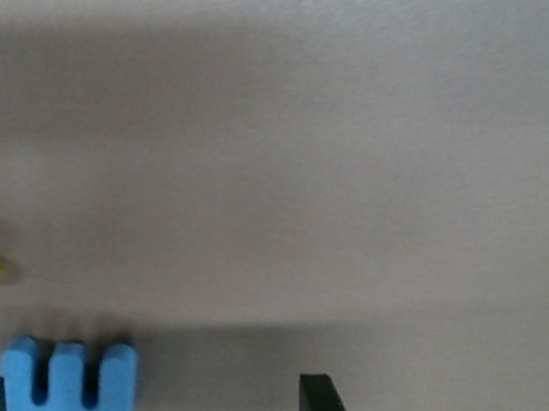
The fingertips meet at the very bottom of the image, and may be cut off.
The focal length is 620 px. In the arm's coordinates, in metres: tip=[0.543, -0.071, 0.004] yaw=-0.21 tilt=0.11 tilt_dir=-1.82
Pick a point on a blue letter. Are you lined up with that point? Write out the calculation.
Blue letter: pixel (68, 384)
Spot straight below the gripper: (154, 376)
Gap right in the picture ≈ -0.023 m
Gap up in the picture ≈ 0.002 m
Picture right, in the arm's axes = (cos(yaw), sin(yaw)) = (cos(-0.21), sin(-0.21)) = (0.978, -0.208)
Picture up, in the arm's axes = (-sin(yaw), cos(yaw)) = (0.208, 0.978)
Move = gap right · picture right + gap up · picture up = -0.023 · (0.978, -0.208) + 0.002 · (0.208, 0.978) = (-0.022, 0.007) m
Target = tip + move = (0.543, -0.071) + (-0.022, 0.007) = (0.521, -0.064) m
Distance to move = √((-0.022)² + 0.007²) = 0.023 m
Lined up (within 0.02 m)? 0.023 ≥ 0.02, so no
